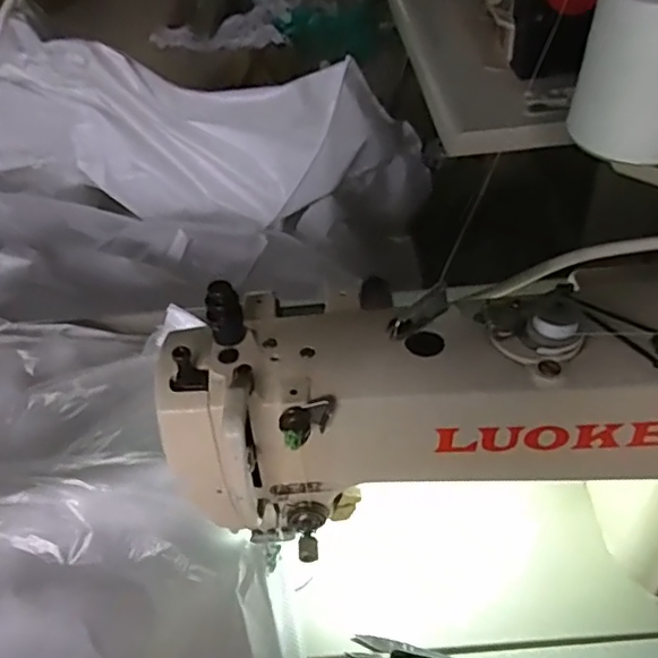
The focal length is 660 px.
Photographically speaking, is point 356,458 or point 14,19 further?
point 14,19

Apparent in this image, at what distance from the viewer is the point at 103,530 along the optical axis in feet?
1.510

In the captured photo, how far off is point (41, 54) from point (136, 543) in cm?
114.2

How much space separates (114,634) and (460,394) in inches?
11.16

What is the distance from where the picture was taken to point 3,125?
1.351 metres

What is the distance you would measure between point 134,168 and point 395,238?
29.45 inches

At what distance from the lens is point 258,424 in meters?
0.352

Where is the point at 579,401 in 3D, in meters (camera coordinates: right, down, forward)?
(0.131, 0.039, 0.347)

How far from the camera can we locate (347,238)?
139.5 cm

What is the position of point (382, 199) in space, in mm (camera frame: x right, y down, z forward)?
(133, -314, 1721)

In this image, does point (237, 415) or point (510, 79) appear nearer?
point (237, 415)

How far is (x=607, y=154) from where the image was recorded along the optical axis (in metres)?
0.783

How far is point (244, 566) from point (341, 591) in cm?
8.0

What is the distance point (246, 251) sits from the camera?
1.246 m

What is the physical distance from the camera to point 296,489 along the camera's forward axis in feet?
1.271

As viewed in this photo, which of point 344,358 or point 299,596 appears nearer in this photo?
point 344,358

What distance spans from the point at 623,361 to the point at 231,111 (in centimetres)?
104.0

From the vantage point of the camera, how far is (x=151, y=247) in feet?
3.598

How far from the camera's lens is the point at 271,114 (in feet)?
4.035

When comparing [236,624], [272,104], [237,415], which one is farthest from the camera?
[272,104]

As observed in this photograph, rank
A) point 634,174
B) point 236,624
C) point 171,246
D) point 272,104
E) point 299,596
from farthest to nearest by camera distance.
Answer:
point 272,104 → point 171,246 → point 634,174 → point 299,596 → point 236,624

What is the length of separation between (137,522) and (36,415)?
170 mm

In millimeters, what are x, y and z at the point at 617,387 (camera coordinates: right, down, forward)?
(150, 31, 344)
